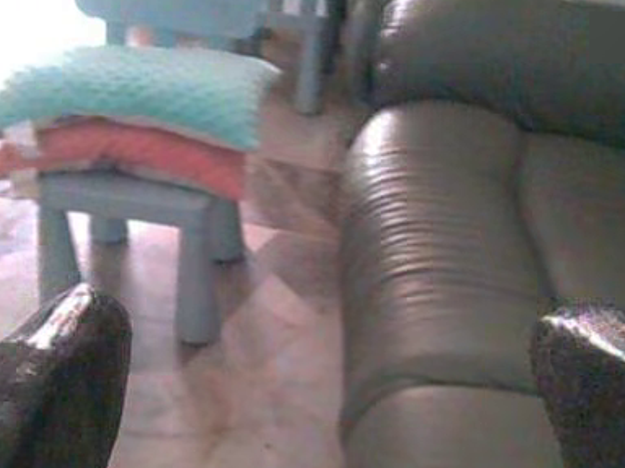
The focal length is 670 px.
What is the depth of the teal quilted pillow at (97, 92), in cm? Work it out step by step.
Real size ≈ 39.8 cm
Opposite edges: (4, 87), (261, 101)
Size in pixels = √((261 - 4)² + (101 - 87)²) = 257 px
Distance from the camera = focal length · real size / size in pixels = 670 · 39.8 / 257 = 103.8 cm
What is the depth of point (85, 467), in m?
0.083
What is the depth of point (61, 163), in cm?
106.3
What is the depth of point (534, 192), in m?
0.901
